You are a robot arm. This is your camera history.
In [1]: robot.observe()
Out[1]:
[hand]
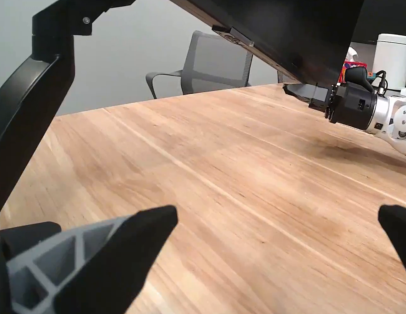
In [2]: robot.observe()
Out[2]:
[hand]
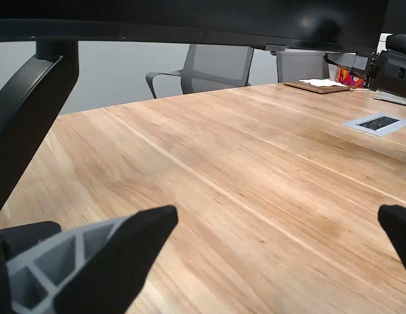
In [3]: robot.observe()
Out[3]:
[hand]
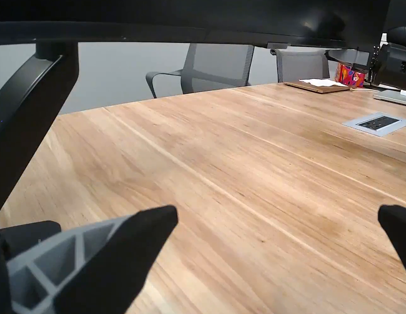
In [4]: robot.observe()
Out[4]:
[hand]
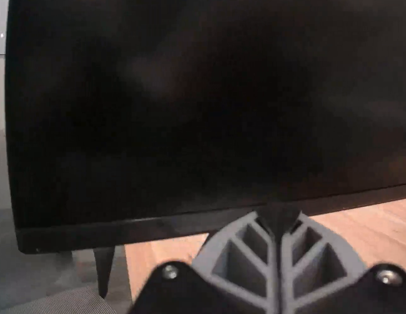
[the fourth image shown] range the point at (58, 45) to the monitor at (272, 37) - 10.4cm
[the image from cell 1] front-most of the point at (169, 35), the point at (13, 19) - The point at (13, 19)
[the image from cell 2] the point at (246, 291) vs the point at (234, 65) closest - The point at (246, 291)
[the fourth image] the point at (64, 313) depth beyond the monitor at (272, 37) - 60.8cm
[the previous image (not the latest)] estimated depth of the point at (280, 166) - 53.2cm
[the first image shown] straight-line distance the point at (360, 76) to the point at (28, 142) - 52.2cm
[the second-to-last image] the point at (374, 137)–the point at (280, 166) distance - 31.7cm
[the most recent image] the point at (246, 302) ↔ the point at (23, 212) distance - 11.8cm
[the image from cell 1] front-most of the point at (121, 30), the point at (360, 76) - The point at (360, 76)
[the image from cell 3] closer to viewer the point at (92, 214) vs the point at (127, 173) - The point at (92, 214)
